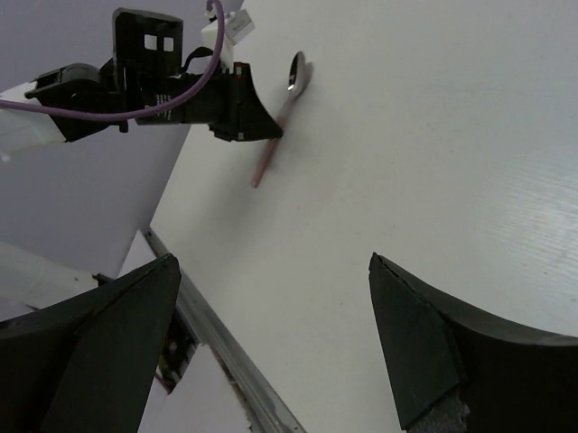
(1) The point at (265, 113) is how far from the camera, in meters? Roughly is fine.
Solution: 0.47
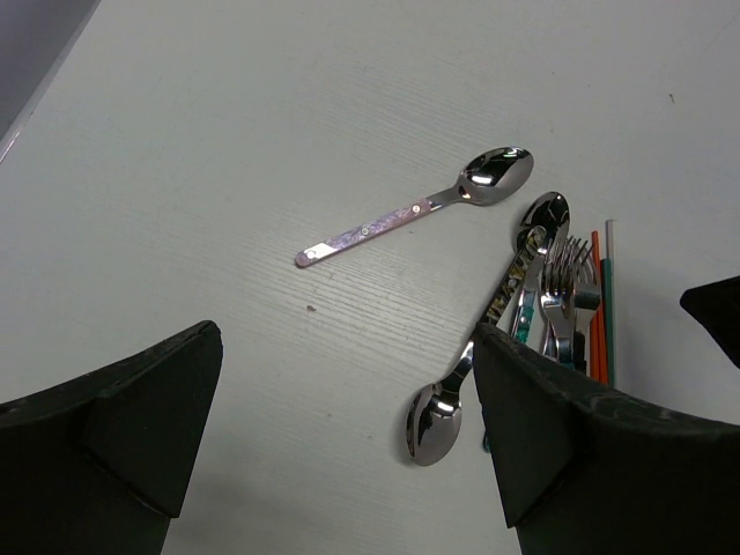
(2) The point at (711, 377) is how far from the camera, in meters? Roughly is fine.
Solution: 0.38
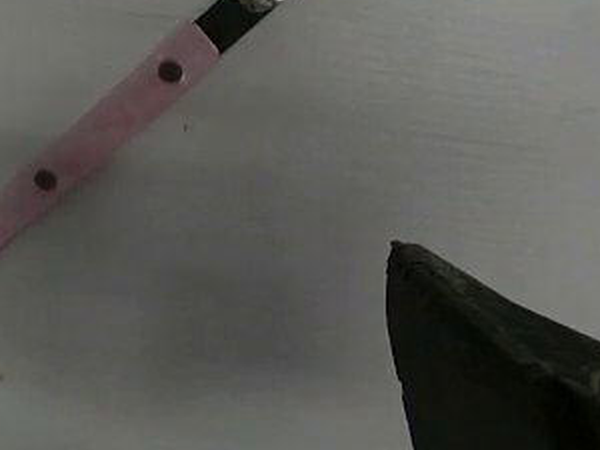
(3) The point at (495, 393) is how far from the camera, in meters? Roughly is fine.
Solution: 0.10
